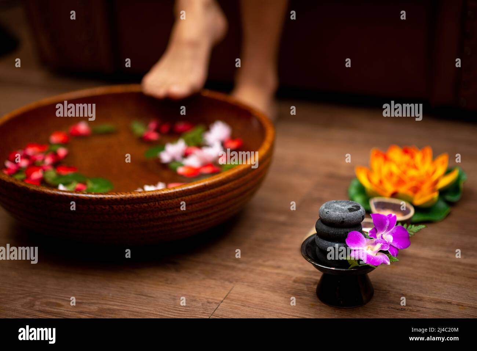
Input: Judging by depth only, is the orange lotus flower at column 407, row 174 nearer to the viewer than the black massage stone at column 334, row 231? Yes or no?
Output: No
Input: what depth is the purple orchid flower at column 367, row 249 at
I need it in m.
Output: 0.946m or so.
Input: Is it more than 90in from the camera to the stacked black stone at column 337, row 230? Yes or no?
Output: No
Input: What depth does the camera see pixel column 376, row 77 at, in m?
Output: Depth: 1.660m.
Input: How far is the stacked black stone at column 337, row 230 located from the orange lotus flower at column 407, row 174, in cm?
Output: 28.2cm or so.
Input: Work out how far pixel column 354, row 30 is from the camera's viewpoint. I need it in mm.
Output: About 1635mm from the camera.
